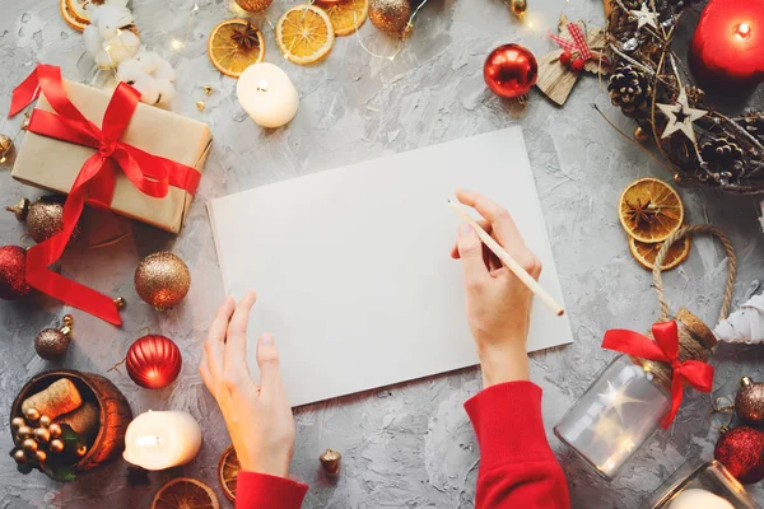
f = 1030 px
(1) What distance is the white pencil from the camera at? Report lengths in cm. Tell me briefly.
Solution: 90.5 cm, roughly.
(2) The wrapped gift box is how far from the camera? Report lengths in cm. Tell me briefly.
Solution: Around 97.6 cm.
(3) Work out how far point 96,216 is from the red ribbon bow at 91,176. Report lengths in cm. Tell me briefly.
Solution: About 7.6 cm.
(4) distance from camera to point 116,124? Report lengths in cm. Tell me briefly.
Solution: It's 96.7 cm away.
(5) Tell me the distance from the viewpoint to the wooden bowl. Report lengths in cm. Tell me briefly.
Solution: The depth is 94.5 cm.
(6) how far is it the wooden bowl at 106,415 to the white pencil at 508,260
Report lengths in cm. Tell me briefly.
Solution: Close to 39.3 cm.
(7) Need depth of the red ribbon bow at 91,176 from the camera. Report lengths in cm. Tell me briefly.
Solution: It's about 95.9 cm away.
